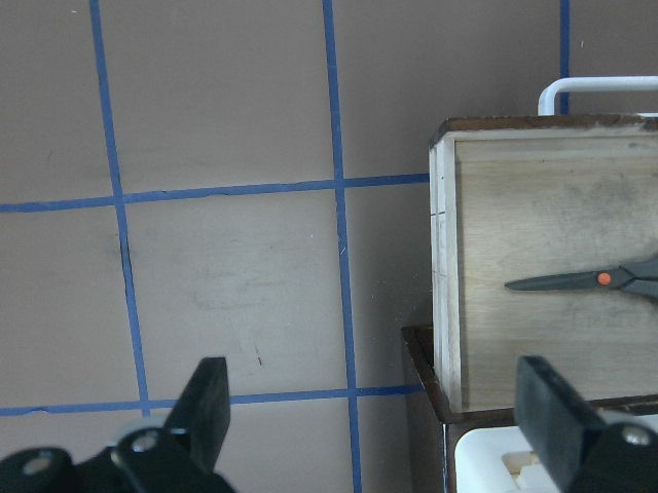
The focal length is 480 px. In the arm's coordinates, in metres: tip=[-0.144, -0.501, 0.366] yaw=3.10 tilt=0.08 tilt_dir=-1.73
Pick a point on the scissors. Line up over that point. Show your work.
Scissors: pixel (635, 277)
Where the gripper would land: (352, 236)
Gap right in the image ≈ 0.231 m
Gap up in the image ≈ -0.023 m
Image right, in the arm's axes = (cos(yaw), sin(yaw)) = (cos(3.10), sin(3.10)) = (-0.999, 0.042)
Image up, in the arm's axes = (-sin(yaw), cos(yaw)) = (-0.042, -0.999)
Move = gap right × image right + gap up × image up = 0.231 × (-0.999, 0.042) + (-0.023) × (-0.042, -0.999) = (-0.230, 0.033) m
Goal = tip + move = (-0.144, -0.501) + (-0.230, 0.033) = (-0.374, -0.468) m
Distance to move = √((-0.230)² + 0.033²) = 0.232 m
Lined up to begin with (within 0.02 m)? 0.232 ≥ 0.02, so no
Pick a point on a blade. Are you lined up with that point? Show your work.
Blade: pixel (583, 279)
Where the gripper would land: (352, 236)
Gap right in the image ≈ 0.189 m
Gap up in the image ≈ -0.025 m
Image right, in the arm's axes = (cos(yaw), sin(yaw)) = (cos(3.10), sin(3.10)) = (-0.999, 0.042)
Image up, in the arm's axes = (-sin(yaw), cos(yaw)) = (-0.042, -0.999)
Move = gap right × image right + gap up × image up = 0.189 × (-0.999, 0.042) + (-0.025) × (-0.042, -0.999) = (-0.188, 0.033) m
Goal = tip + move = (-0.144, -0.501) + (-0.188, 0.033) = (-0.332, -0.468) m
Distance to move = √((-0.188)² + 0.033²) = 0.191 m
Lined up (within 0.02 m)? 0.191 ≥ 0.02, so no
